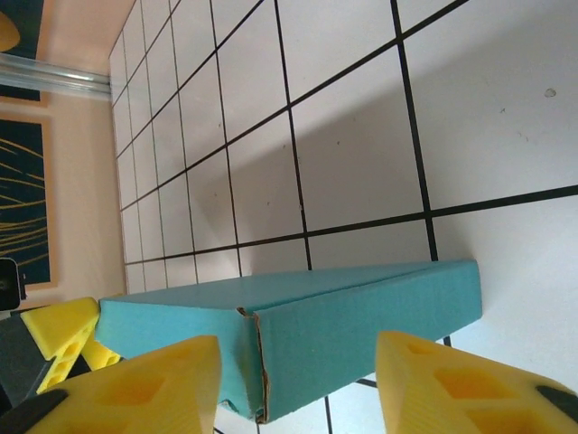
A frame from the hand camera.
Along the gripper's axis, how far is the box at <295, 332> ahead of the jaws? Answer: Approx. 8 mm
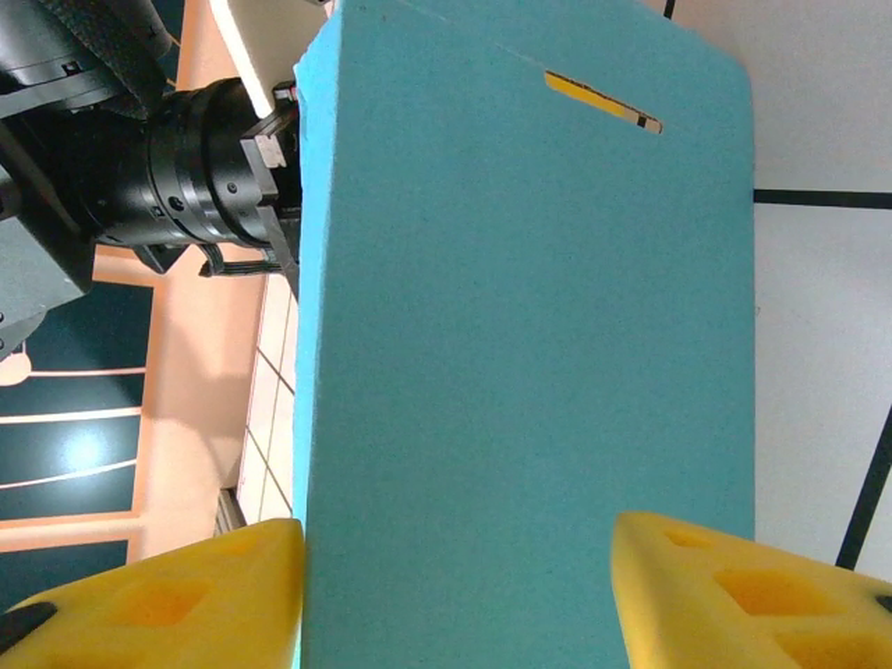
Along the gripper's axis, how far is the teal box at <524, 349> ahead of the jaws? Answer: Approx. 28 mm
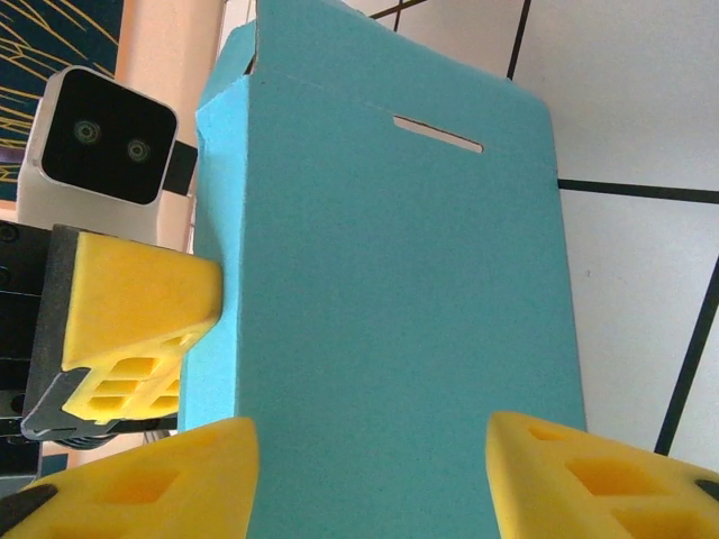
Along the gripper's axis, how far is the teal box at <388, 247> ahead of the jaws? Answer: Approx. 46 mm
